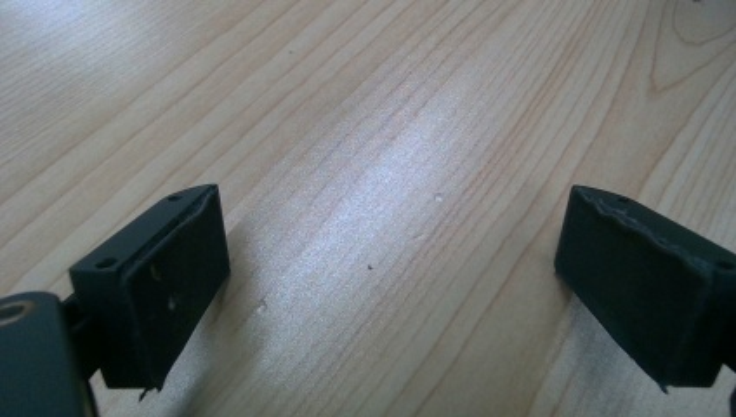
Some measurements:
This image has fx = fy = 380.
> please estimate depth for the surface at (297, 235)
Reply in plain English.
101 mm, roughly.
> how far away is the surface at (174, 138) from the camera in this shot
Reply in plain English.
Somewhere near 112 mm.
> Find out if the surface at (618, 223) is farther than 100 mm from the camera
no
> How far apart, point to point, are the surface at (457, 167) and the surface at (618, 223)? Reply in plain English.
47 mm or so.
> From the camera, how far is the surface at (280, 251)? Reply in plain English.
Depth: 99 mm.
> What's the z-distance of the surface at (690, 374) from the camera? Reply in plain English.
The camera is 61 mm from the surface at (690, 374).
